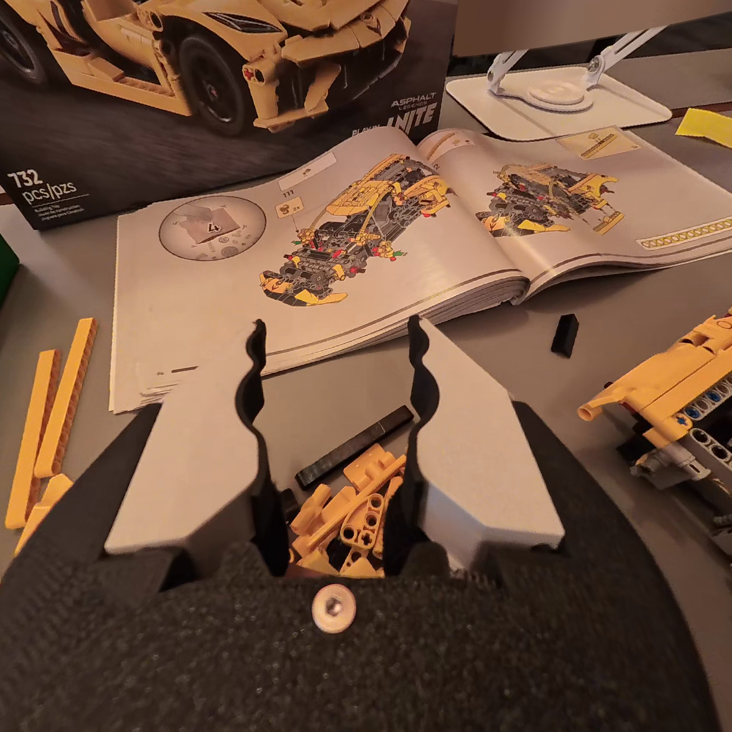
Prompt: Is the spot at (680,222) in excess of 30 inches from the lens? True or false?
Response: false

Prompt: Is the booklet at (379,249) in excess of 20 inches from the lens? True or false?
Response: false

Prompt: Is the flat black beam at (355,446) in excess of 3 inches from the lens? True or false?
Response: true

Prompt: Is the spot at (43,522) in excess of 4 inches from the lens? True or false?
Response: false

Prompt: Is the spot at (50,492) in excess of 3 inches from the lens? True or false?
Response: true

Prompt: Is the spot at (342,313) in excess of 6.1 inches from the lens? True or false?
Response: true

Prompt: Which is nearer to us in this shot, the spot at (592,272) or the spot at (520,587)?
Response: For the spot at (592,272) versus the spot at (520,587), closer to the camera is the spot at (520,587).

